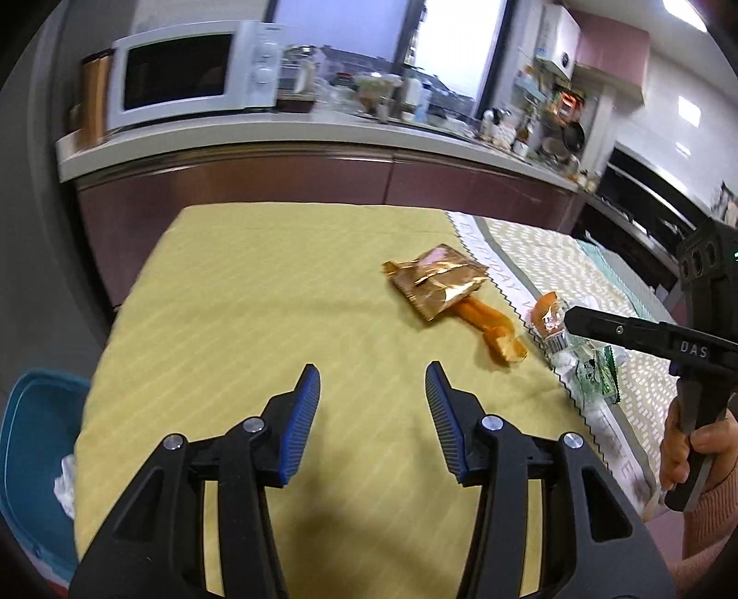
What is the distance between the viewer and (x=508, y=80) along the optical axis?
50.72 inches

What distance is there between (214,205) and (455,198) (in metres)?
0.734

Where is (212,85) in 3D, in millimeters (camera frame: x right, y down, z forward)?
(-377, -503, 452)

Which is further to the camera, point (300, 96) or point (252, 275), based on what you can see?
point (300, 96)

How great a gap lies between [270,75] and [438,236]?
24.03 inches

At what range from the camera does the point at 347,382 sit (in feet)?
0.560

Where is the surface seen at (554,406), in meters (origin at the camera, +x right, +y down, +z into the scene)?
(0.147, 0.088, 0.183)

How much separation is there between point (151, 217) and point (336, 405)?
0.545m

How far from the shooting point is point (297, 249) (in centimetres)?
26.9

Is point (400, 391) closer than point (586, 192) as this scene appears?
Yes

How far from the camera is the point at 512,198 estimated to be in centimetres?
102.0

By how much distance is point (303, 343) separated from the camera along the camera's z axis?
0.186 m

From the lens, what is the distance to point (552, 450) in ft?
0.214

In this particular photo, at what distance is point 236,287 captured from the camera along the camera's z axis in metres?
0.211

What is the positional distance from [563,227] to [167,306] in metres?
1.975

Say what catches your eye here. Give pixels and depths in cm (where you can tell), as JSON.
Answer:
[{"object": "crumpled clear-and-green plastic wrapper", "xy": [595, 373]}, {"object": "patterned runner", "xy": [544, 249], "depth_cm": 42.7}, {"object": "table", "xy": [258, 295], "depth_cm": 21.0}, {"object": "yellow cloth", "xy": [231, 323], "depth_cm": 18.4}, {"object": "orange peel strip", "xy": [496, 330], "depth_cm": 21.4}]

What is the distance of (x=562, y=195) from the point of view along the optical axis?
1.298 m

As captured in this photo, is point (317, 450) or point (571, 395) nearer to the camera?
point (317, 450)
